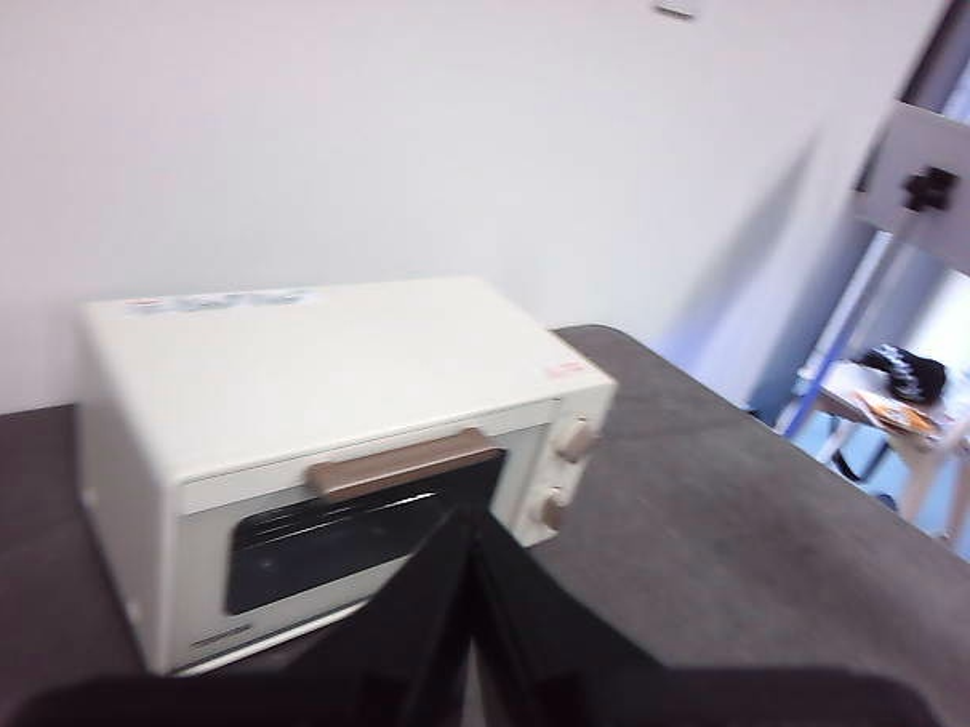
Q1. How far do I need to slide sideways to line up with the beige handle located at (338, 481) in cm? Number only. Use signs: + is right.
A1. -8.0

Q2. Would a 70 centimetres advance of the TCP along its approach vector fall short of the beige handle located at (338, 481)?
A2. No

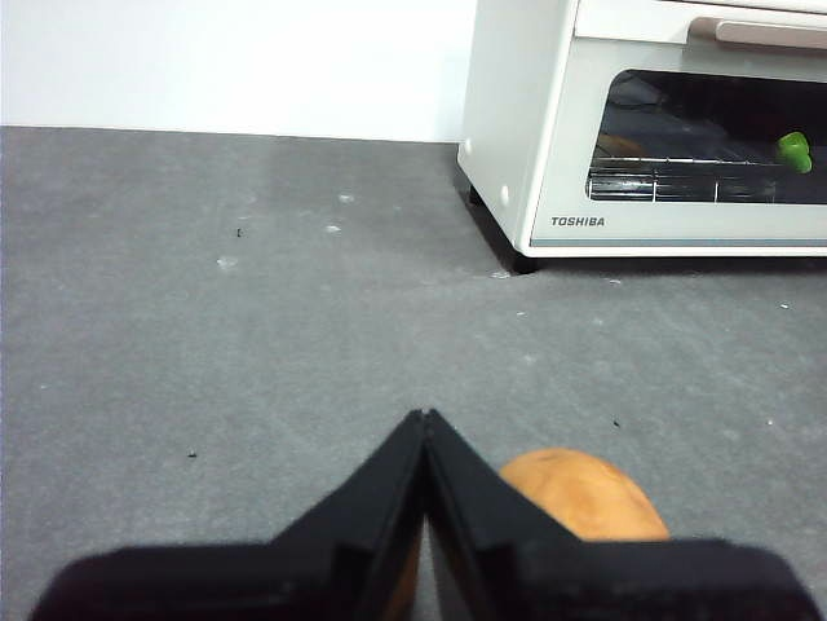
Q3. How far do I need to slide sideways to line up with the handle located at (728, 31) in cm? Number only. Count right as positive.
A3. 17.8

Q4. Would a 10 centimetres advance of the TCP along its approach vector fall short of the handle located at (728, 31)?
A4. Yes

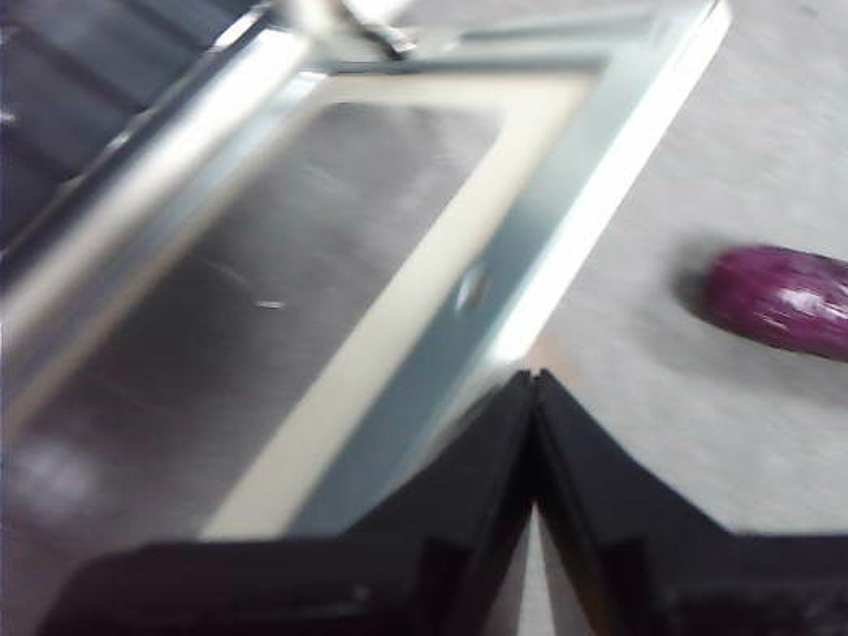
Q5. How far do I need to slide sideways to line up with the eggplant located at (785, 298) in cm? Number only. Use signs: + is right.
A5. 9.5

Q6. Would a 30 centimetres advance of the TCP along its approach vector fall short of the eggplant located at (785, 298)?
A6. No

